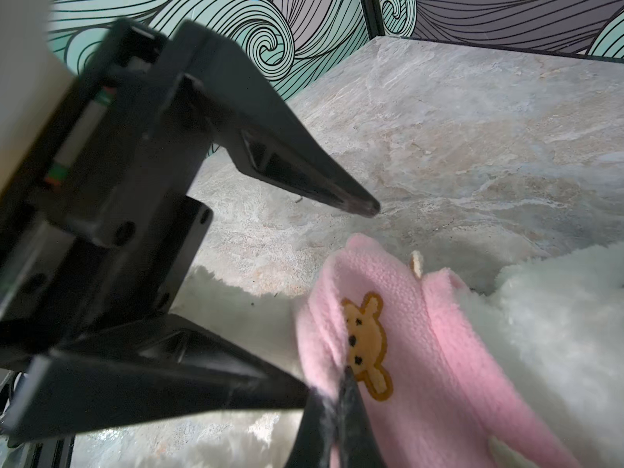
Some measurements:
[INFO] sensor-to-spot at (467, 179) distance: 11 inches
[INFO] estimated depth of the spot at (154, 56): 3 inches
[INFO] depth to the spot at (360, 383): 4 inches
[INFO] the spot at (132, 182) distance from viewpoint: 3 inches
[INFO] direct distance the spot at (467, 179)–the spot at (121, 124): 11 inches
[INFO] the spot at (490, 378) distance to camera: 3 inches
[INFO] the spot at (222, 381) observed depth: 3 inches
